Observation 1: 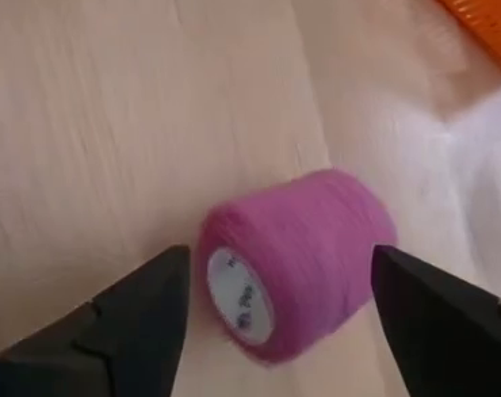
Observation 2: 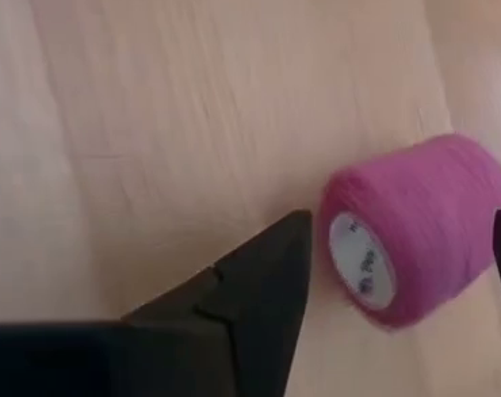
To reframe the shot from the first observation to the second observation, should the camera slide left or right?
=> left
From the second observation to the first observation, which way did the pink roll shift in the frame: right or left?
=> left
